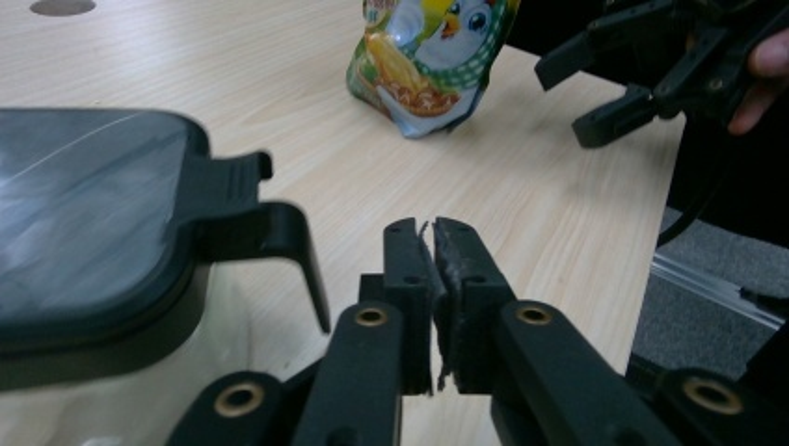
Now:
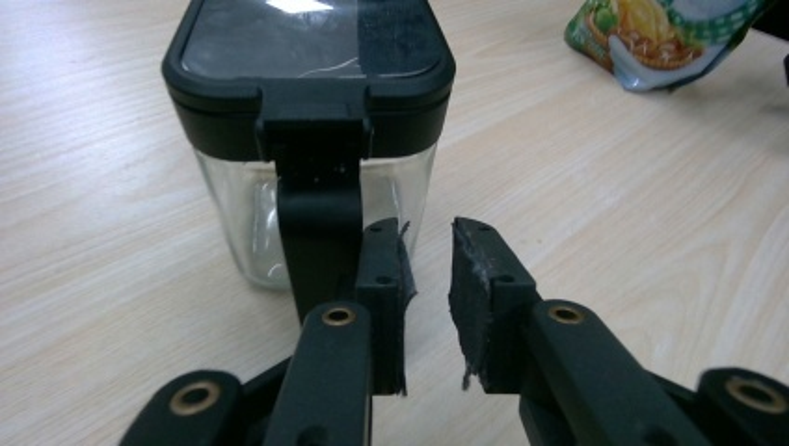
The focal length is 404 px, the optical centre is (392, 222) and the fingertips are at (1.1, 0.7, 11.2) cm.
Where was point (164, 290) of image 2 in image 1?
out of view
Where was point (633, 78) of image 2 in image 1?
[408, 126]
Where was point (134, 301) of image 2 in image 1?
out of view
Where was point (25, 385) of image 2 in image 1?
out of view
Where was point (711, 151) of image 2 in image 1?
[486, 193]
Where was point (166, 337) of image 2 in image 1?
out of view
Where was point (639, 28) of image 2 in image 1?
[397, 79]
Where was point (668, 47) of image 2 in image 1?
[427, 95]
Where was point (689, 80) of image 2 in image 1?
[461, 120]
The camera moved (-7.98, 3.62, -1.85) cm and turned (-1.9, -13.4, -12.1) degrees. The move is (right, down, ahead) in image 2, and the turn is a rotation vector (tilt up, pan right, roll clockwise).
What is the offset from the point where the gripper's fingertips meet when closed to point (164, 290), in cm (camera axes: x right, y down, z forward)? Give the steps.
In image 1: out of view, so can't triangulate
Depth ~ 15.2 cm
Right of the camera = (x - centre x) * depth / focal length = (164 - 392) * 15.2 / 404 = -8.6 cm
Down from the camera = (y - centre y) * depth / focal length = (290 - 222) * 15.2 / 404 = 2.6 cm
Offset = (right, down, depth) - fingertips = (-8.6, 2.6, 15.2) - (1.1, 0.7, 11.2) = (-9.7, 1.9, 4.0) cm
Between the fingers? no
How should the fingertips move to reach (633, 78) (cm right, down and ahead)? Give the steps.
In image 1: (408, 126)
Lens distortion: small
Without the rotation = (408, 126) rotated by (1.9, 13.4, 12.1) degrees = (528, 123)
Disparity in x = 528 - 633 = -105 px
Pixels from centre = 528 - 392 = 136 px
Depth = (focal length * move right - pixels from centre * move ahead) / disparity = (404 * (-7.98) - 136 * (-1.85)) / (-105) = (-3223.92 - (-251.6)) / (-105) = -2972.32 / (-105) = 28.3 cm
Right of the camera ~ 17.1 cm
Down from the camera ~ -10.2 cm
Offset = (right, down, depth) - fingertips = (17.1, -10.2, 28.3) - (1.1, 0.7, 11.2) = (16.0, -10.9, 17.1) cm
Between the fingers? no
